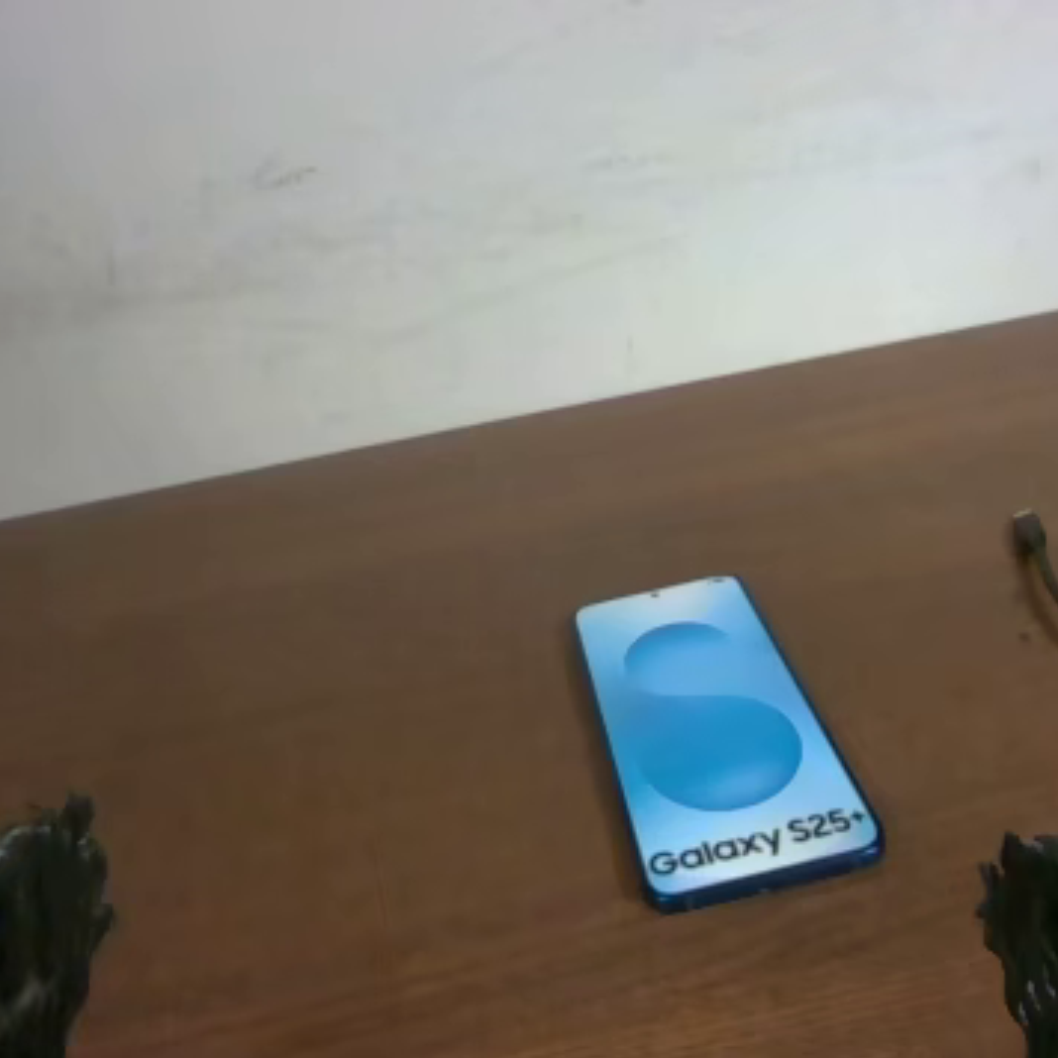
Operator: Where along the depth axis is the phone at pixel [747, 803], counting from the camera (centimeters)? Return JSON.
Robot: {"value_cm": 31.5}
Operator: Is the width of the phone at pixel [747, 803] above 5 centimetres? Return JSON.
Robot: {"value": true}
